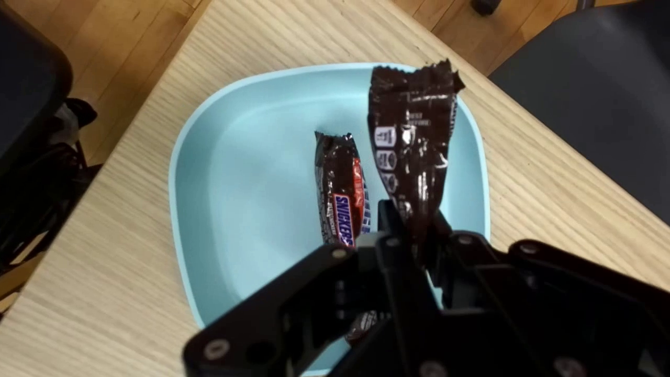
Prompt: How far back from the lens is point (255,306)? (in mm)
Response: The depth is 97 mm.

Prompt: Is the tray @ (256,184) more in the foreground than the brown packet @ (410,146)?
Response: No.

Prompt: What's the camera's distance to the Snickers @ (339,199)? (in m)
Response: The Snickers @ (339,199) sits about 0.221 m away.

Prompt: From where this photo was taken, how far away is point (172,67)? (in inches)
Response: 9.0 in from the camera.

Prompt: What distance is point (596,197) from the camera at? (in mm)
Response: About 280 mm.

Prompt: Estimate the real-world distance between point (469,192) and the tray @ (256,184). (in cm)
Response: The distance is about 13.7 cm.

